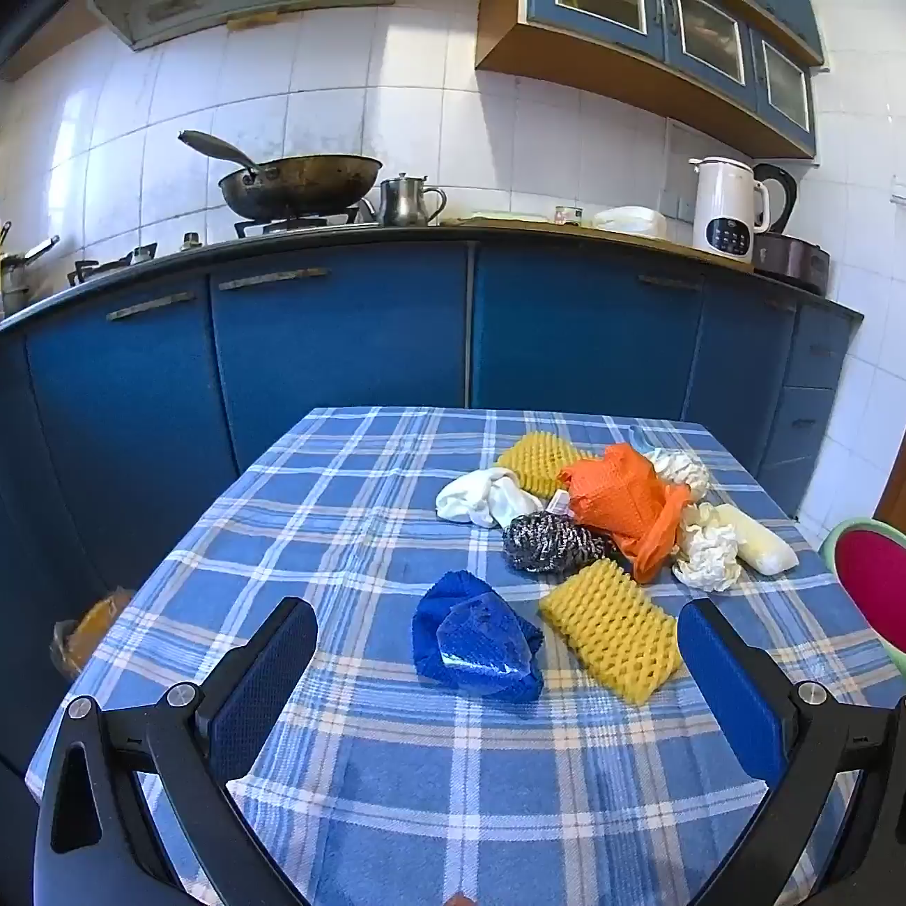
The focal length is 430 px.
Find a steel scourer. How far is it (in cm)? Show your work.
Location: (553, 543)
Opposite edges: (553, 576), (567, 515)
Size in pixels = √((567 − 553)² + (576 − 515)²) = 63 px
Physical size ≈ 4.2 cm
Depth = focal length × physical size / size in pixels = 430 × 4.2 / 63 = 28.7 cm
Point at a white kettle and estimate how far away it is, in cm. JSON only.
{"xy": [723, 208], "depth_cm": 79.5}
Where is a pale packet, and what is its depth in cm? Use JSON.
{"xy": [757, 537], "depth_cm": 29.6}
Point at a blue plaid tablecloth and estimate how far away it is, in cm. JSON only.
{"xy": [384, 780], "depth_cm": 15.2}
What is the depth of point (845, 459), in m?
1.10
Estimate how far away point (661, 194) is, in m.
1.08
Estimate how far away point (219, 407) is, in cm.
52.6
